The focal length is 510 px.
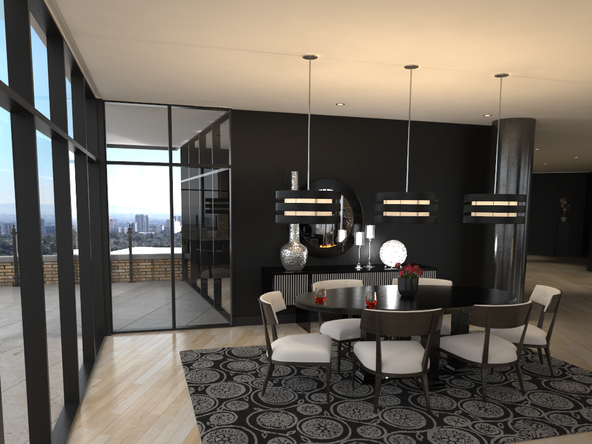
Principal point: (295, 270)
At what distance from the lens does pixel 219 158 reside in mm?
6311

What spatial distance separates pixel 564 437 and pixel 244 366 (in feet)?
9.02

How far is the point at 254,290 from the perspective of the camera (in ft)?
21.8

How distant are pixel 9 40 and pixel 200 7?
1130 millimetres

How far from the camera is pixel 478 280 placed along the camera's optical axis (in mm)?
7603

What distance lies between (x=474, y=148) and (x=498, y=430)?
486cm

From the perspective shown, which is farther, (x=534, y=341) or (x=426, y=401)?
(x=534, y=341)

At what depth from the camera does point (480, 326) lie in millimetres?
4016

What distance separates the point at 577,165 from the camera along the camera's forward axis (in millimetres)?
13814

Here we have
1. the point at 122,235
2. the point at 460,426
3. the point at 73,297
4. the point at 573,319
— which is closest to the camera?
the point at 460,426

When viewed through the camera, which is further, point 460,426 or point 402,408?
point 402,408

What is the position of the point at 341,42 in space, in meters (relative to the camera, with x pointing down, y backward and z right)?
(-1.66, -3.71, 0.33)

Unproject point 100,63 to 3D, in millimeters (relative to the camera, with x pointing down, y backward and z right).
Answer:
(-1756, -4330, -1655)

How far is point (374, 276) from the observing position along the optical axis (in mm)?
6450

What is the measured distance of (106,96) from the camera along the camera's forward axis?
18.5 ft

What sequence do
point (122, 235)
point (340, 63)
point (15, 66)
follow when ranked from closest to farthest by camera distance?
point (15, 66) → point (340, 63) → point (122, 235)

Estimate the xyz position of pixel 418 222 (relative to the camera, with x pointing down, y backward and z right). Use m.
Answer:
(-0.40, -4.22, 1.01)

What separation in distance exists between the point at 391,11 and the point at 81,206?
10.4 feet

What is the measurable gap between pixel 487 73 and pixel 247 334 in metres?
3.81

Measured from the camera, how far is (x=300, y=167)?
6623mm

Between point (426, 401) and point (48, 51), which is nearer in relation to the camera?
point (48, 51)

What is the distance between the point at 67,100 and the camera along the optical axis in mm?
4065

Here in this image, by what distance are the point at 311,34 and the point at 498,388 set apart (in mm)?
3223
